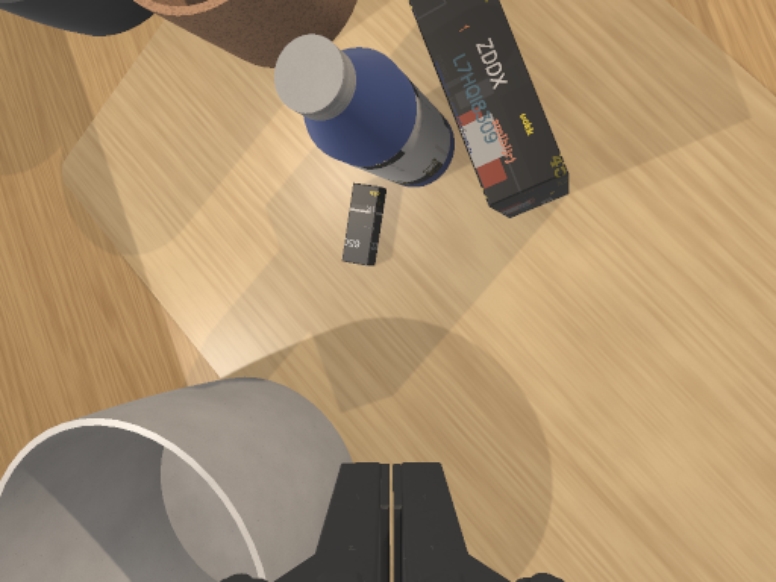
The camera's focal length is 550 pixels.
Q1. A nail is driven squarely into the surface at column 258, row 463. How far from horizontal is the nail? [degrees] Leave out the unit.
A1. 1

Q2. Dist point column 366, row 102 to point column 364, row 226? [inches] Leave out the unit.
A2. 5

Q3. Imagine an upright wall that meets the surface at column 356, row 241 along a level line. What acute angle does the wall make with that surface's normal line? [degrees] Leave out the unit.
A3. 0

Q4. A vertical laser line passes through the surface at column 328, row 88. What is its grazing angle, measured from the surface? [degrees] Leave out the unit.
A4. 89

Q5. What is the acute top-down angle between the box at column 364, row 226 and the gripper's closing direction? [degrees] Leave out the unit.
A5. 80

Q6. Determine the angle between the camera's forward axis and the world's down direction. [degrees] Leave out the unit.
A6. 19

